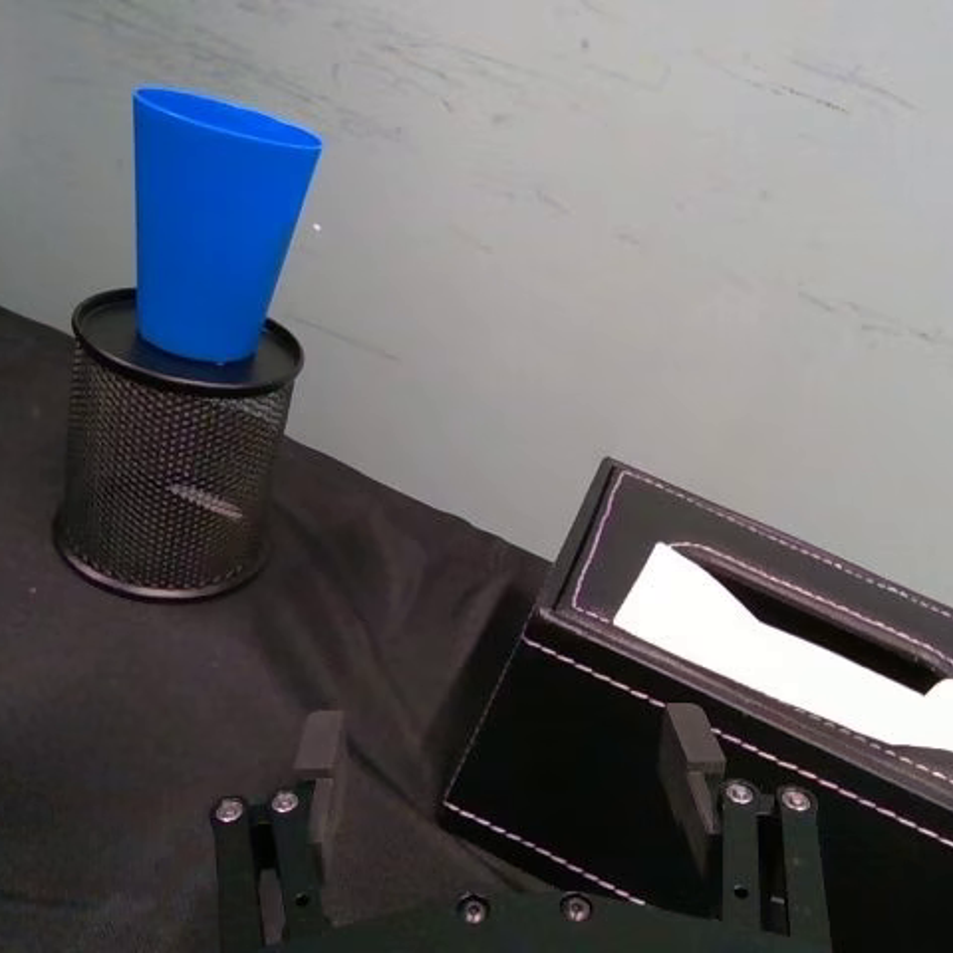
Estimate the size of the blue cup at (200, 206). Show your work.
Real size ≈ 9.4 cm
Edges: (157, 344), (233, 106)
Apparent size = √((233 - 157)² + (344 - 106)²) = 250 px
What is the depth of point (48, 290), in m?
0.839
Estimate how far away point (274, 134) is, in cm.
29.3
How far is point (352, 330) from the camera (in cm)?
74.3
